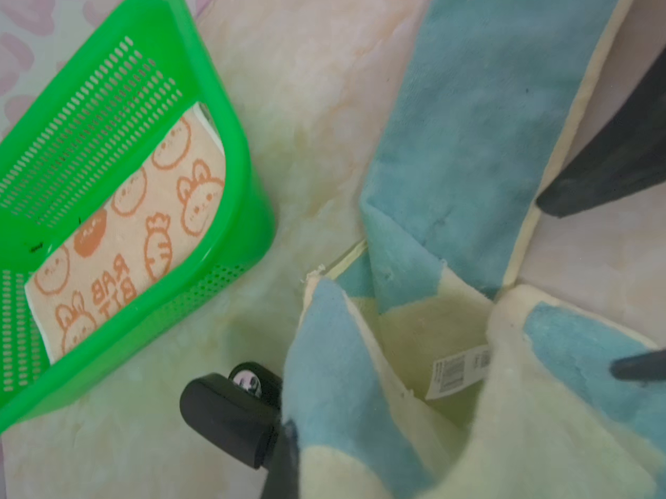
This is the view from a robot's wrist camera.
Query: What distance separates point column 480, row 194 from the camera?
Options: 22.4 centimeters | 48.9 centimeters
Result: 22.4 centimeters
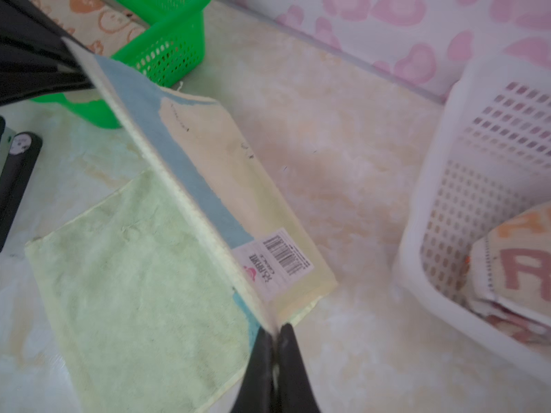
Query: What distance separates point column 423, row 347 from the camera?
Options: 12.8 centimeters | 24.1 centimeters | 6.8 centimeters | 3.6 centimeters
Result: 24.1 centimeters
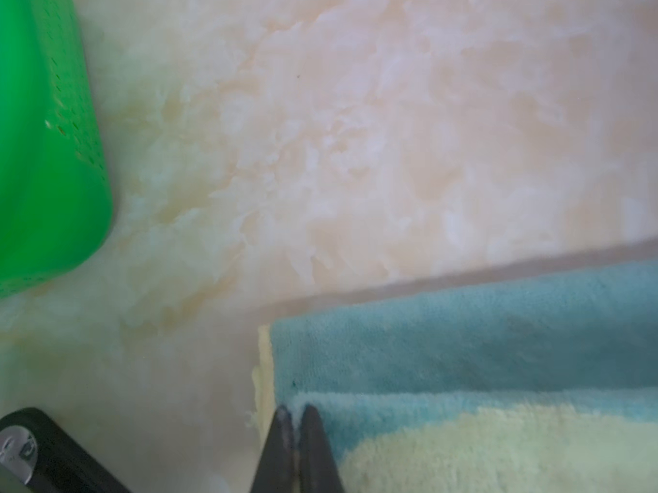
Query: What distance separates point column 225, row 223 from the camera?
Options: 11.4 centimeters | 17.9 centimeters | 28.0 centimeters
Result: 17.9 centimeters
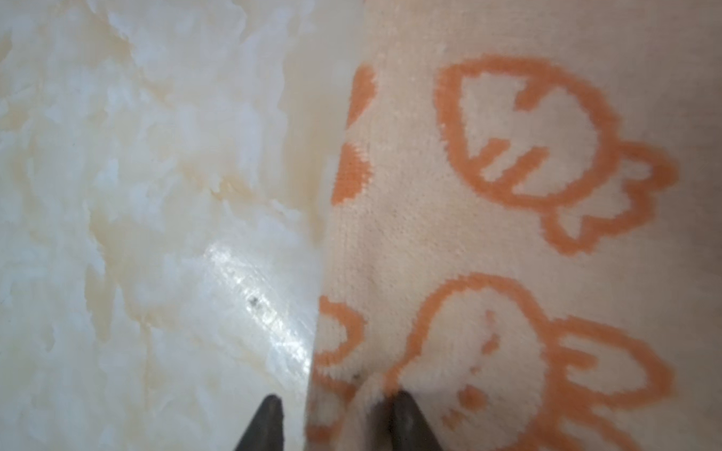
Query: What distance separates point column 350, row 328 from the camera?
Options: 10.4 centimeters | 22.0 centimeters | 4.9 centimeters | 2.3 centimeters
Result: 10.4 centimeters
